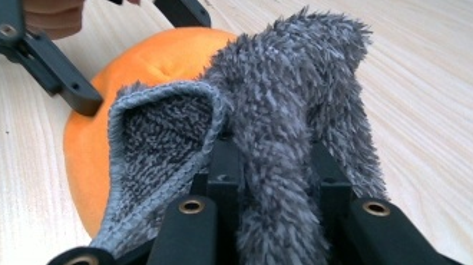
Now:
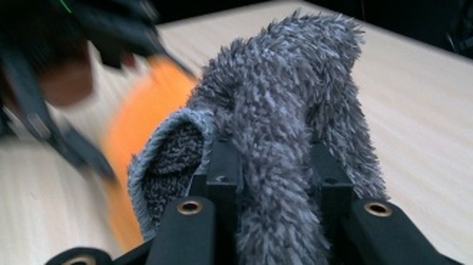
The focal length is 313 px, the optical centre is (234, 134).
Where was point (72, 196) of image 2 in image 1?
[53, 135]
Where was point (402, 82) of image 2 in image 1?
[435, 29]
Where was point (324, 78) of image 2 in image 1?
moved
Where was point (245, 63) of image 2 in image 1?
moved
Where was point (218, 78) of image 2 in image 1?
moved
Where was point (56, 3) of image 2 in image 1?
out of view
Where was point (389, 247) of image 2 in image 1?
on the gripper
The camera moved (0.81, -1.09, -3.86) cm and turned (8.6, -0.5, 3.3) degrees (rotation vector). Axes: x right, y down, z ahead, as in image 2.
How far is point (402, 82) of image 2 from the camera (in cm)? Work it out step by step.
Match in image 1: (435, 29)
Lens distortion: small
Corrected for the turn = (435, 29) rotated by (-8.6, 0.5, -3.3) degrees = (426, 68)
Shift in x = 426 − 402 = 24 px
Pixels from centre = 426 − 234 = 192 px
Depth = (focal length × move right − pixels from centre × move ahead) ÷ shift = (313 × 0.81 − 192 × (-3.86)) ÷ 24 = (253.53 − (-741.12)) ÷ 24 = 994.65 ÷ 24 = 41.4 cm
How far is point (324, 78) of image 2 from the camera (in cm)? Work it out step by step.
Match in image 1: it moved, so can't triangulate
Depth by eye ≈ 9.3 cm
